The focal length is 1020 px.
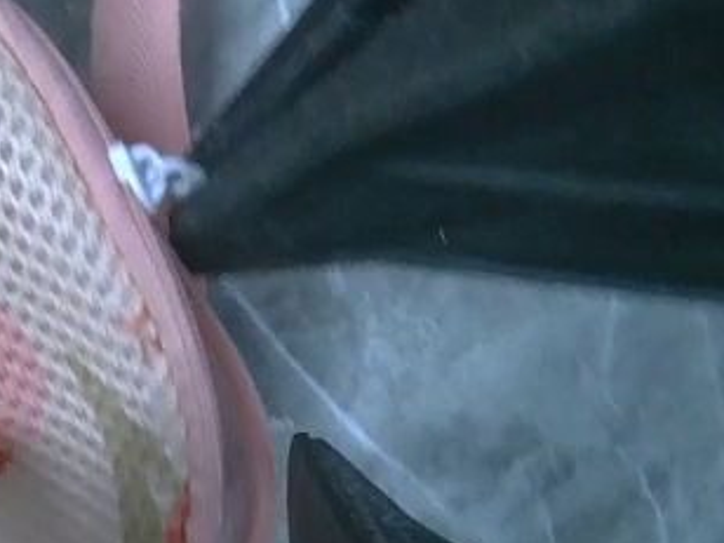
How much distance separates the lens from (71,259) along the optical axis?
0.13 meters

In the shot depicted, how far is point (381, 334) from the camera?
0.21 metres

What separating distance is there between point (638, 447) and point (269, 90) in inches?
5.51

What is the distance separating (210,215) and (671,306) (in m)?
0.13

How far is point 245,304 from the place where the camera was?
0.21 meters

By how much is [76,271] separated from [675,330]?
0.15 metres

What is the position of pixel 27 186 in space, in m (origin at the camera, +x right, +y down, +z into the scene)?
(-0.045, -0.011, 0.131)

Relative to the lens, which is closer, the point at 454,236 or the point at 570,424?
the point at 454,236

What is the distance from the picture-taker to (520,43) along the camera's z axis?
3.73 inches

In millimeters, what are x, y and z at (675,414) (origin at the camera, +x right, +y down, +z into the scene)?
(67, 32, 234)

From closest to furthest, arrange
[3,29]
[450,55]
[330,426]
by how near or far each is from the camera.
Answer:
[450,55], [3,29], [330,426]

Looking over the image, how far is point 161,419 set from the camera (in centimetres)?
13.6

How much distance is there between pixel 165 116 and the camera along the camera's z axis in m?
0.19

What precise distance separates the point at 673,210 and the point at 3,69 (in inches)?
3.43

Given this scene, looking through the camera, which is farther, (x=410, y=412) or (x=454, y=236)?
(x=410, y=412)

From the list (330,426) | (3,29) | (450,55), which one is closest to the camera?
(450,55)

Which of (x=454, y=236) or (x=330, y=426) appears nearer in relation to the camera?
(x=454, y=236)

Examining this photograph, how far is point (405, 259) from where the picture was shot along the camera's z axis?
142 millimetres

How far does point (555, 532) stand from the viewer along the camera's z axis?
226 mm

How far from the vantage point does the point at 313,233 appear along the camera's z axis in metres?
0.14

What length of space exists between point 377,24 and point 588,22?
33 millimetres

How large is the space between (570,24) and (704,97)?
3.5cm

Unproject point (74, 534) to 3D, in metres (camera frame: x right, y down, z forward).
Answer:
(-0.041, 0.038, 0.140)
